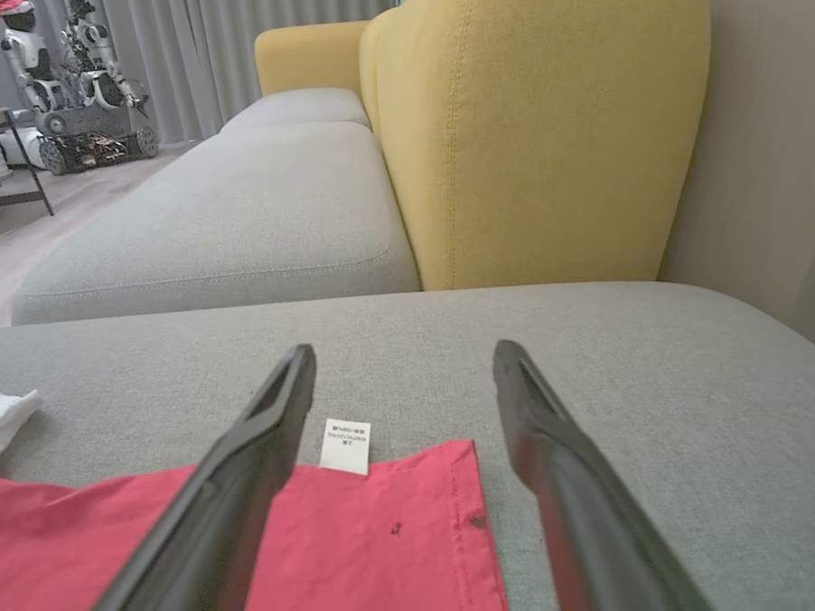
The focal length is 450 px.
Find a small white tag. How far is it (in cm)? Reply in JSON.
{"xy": [347, 433], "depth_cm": 26.0}
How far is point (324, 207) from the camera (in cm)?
70.1
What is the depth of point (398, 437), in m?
0.258
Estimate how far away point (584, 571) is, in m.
0.062
